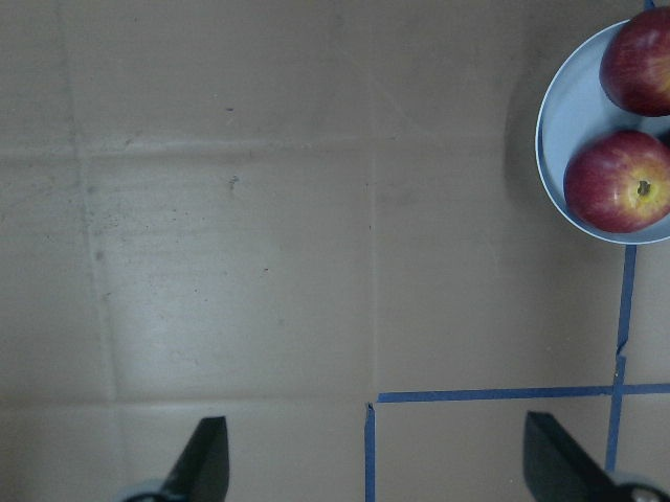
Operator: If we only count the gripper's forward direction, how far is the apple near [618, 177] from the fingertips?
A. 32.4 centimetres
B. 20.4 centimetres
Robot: B. 20.4 centimetres
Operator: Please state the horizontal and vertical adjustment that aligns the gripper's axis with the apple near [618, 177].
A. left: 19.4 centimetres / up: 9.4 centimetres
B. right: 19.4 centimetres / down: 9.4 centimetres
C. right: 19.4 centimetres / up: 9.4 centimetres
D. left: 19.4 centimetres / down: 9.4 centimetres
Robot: C. right: 19.4 centimetres / up: 9.4 centimetres
